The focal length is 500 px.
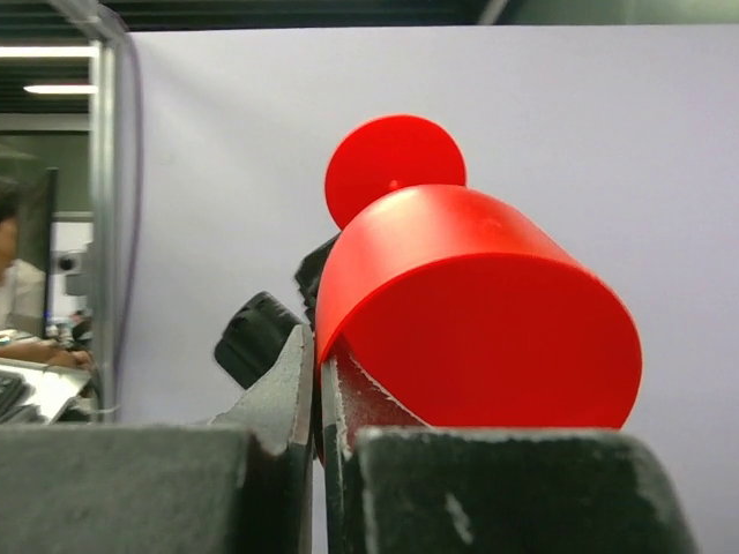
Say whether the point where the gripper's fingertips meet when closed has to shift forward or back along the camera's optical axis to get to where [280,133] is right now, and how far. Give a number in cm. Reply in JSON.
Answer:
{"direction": "forward", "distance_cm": 58.1}

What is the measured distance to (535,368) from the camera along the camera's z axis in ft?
0.517

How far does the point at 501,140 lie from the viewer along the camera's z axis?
2.420ft

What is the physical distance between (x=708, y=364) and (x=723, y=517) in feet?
0.720

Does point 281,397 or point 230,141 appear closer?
point 281,397

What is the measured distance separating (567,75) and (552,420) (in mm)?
709

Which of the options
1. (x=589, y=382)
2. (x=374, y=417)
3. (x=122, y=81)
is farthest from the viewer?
(x=122, y=81)

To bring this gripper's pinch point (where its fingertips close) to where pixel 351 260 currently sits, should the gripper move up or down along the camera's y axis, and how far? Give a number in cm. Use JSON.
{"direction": "up", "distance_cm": 2.2}

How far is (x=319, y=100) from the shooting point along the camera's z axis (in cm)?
73.0

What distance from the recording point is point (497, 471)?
0.034 meters

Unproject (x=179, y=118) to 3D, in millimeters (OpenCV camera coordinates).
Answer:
(-286, -239, 726)

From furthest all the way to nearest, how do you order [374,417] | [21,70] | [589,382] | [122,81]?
1. [21,70]
2. [122,81]
3. [589,382]
4. [374,417]

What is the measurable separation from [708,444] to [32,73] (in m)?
4.415

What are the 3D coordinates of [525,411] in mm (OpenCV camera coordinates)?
(49, 42, 161)

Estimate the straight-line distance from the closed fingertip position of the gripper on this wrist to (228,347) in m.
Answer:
0.275

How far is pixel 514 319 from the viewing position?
15.7 cm

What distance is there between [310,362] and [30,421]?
0.689m

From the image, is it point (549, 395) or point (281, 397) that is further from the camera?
point (549, 395)

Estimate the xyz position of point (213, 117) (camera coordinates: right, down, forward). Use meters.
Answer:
(-0.235, -0.239, 0.727)

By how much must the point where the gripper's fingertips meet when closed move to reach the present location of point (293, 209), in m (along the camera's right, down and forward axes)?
(-0.098, -0.117, 0.583)

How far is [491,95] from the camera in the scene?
2.418ft

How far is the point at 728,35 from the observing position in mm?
744

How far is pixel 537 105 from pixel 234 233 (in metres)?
0.476

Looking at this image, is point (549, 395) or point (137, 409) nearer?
point (549, 395)

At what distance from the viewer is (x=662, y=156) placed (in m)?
0.744

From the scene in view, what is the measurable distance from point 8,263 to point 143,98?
1.029 metres

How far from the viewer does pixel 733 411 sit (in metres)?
0.750
